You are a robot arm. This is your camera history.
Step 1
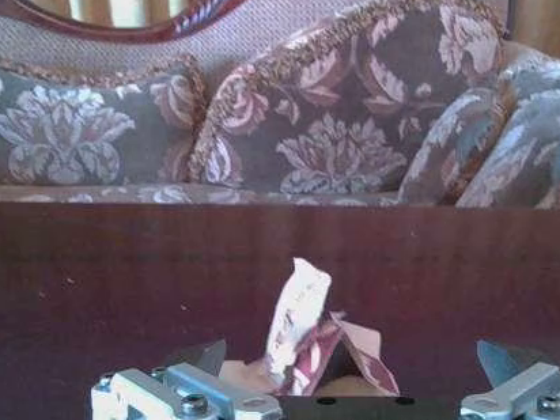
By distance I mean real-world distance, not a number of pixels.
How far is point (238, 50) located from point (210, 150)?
Approximately 0.31 m.

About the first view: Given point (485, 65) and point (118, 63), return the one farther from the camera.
The more distant is point (118, 63).

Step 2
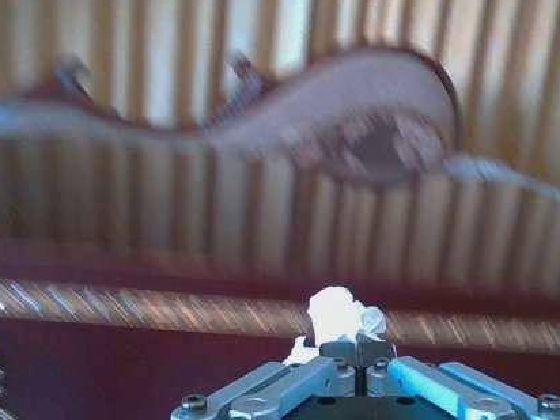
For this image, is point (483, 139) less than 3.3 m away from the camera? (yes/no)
Yes

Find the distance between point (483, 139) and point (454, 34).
My estimate is 0.51 m.

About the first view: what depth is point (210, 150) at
It's about 1.31 m away.

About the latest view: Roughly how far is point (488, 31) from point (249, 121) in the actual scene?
Estimated: 1.27 m.

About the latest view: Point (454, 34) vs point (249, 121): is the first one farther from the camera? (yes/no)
Yes

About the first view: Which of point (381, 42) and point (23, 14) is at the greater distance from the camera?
I'd go with point (23, 14).

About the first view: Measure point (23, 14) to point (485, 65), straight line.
Approximately 1.18 m.

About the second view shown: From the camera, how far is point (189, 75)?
That's 2.41 m.

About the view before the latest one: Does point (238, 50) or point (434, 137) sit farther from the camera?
It's point (238, 50).

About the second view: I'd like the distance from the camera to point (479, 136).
That's 2.49 m.

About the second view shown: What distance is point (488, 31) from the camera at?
About 2.38 m.

